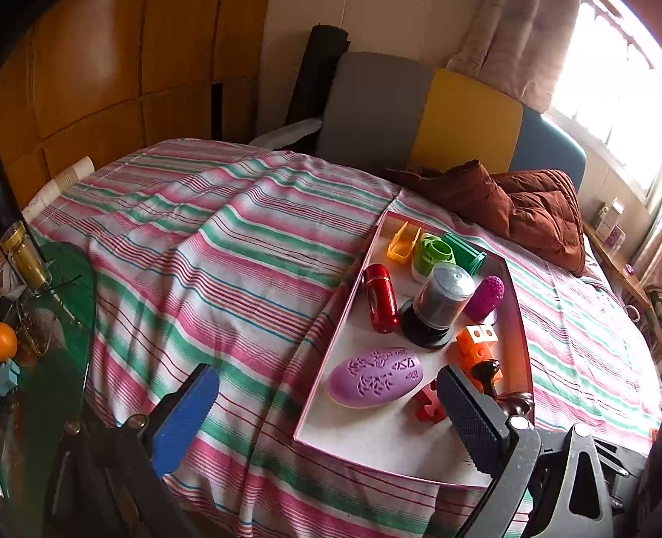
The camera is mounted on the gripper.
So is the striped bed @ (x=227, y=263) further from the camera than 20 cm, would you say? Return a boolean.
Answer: true
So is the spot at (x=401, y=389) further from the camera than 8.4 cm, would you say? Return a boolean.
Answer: true
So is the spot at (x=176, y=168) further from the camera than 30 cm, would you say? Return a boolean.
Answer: true
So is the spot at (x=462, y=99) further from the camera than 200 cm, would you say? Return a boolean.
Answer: false
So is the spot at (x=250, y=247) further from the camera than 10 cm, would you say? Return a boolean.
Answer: true
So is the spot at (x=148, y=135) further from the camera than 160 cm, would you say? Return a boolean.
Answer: false
